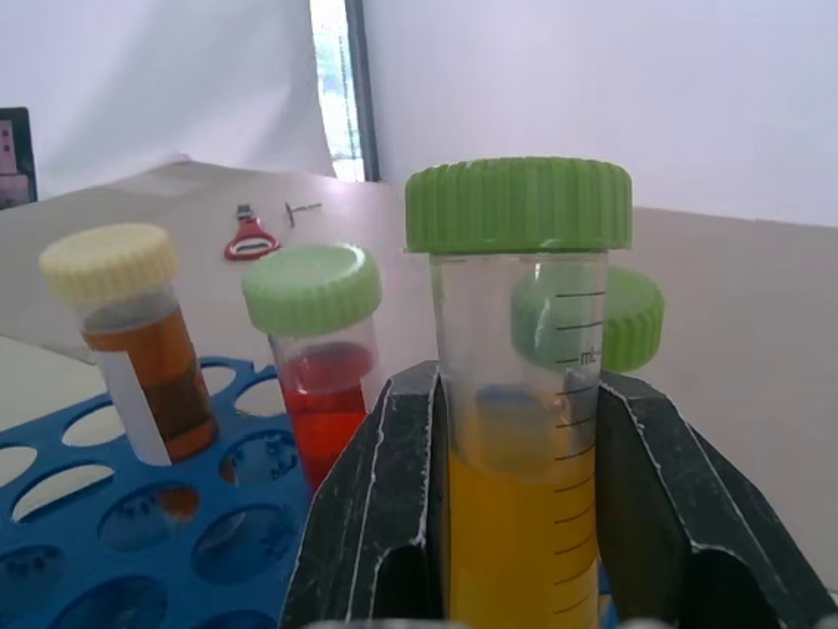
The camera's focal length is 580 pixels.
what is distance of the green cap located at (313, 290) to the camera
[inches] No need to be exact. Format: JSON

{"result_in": 6}

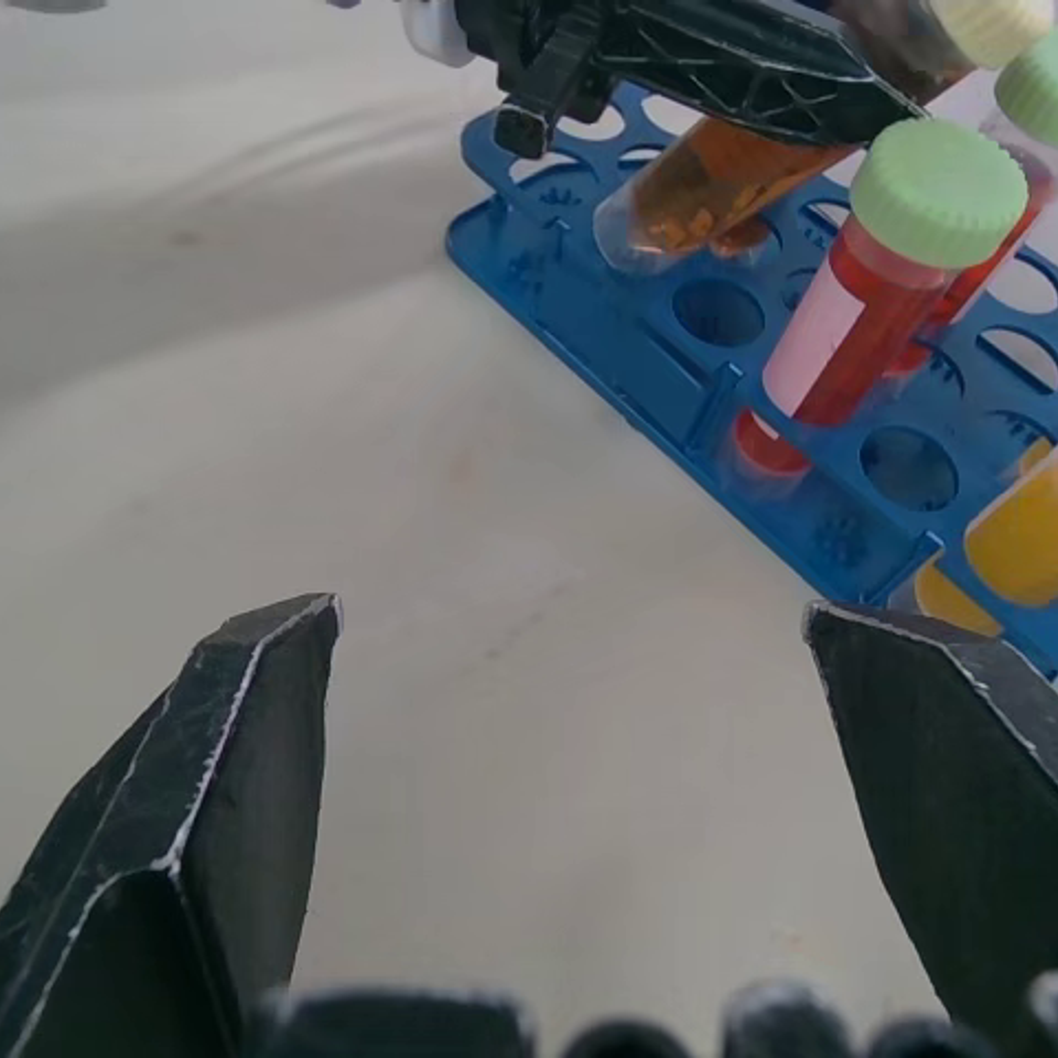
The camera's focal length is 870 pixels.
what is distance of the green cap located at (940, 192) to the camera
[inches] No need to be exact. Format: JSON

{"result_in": 7}

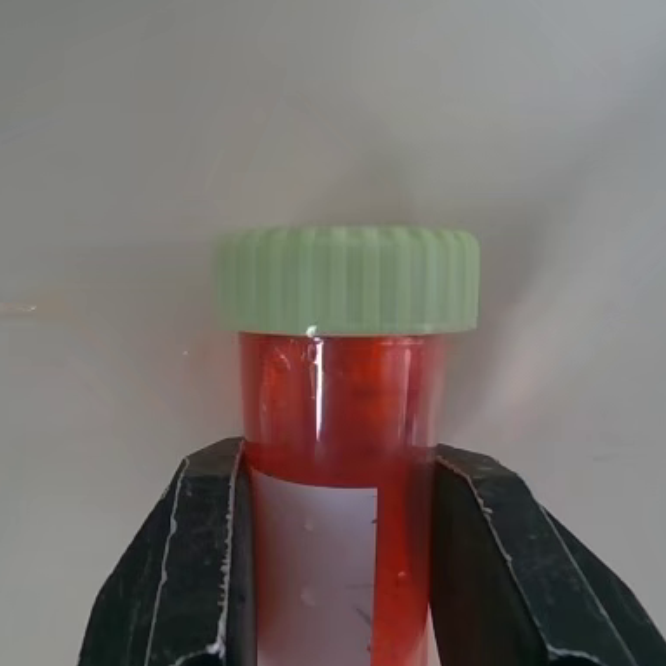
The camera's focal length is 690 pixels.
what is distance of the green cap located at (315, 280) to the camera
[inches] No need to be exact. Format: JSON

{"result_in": 3}

